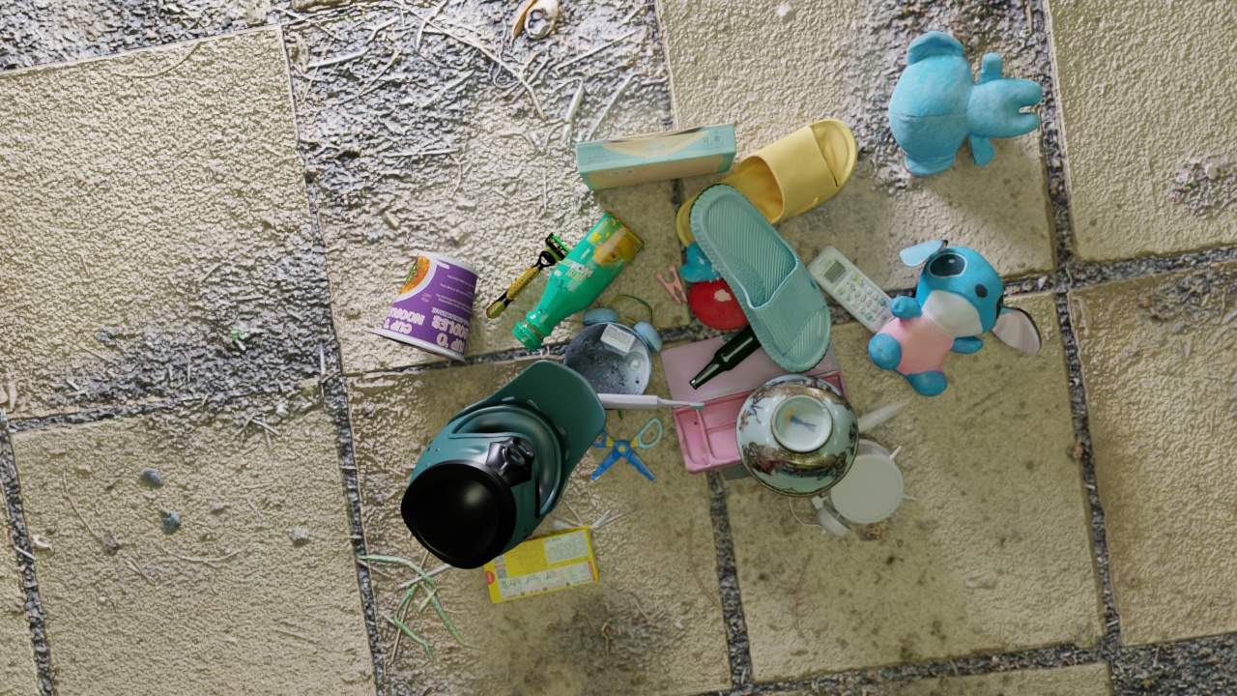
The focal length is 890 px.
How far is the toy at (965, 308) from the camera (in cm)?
114.3
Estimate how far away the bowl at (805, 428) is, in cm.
110.5
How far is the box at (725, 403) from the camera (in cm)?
119.0
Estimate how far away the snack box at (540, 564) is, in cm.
122.4
